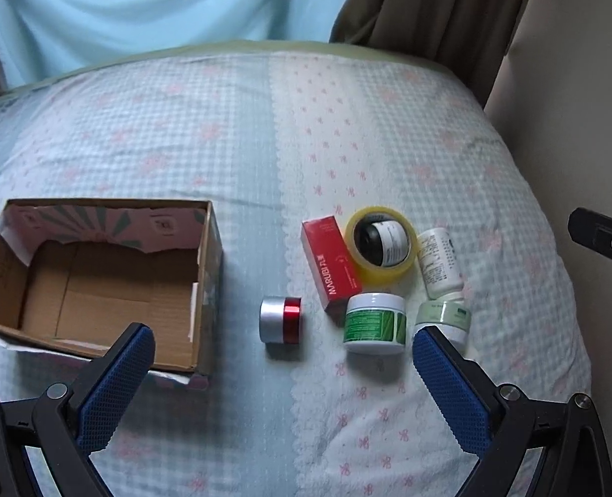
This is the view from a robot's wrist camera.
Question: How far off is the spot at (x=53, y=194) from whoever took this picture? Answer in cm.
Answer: 37.5 cm

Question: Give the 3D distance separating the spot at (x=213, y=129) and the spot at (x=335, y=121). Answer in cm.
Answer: 20.7 cm

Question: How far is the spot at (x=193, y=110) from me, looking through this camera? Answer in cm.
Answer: 47.8 cm

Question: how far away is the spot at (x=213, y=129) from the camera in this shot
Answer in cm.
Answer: 46.0 cm

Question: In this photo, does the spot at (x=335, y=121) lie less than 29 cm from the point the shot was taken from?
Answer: nope

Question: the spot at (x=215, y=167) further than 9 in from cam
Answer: yep

